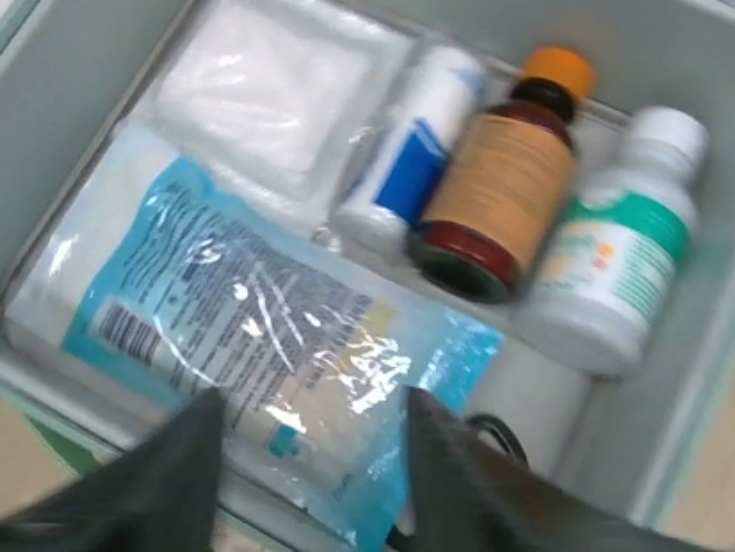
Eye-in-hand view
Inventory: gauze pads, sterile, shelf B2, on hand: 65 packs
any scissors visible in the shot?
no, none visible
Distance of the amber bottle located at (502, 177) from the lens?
Approximately 0.258 m
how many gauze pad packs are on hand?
65 packs
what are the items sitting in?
a grey, open box
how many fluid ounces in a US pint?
16 fl oz
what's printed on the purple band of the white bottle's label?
The band on the white bottle's label is green, not purple, and its print is too blurry to read.
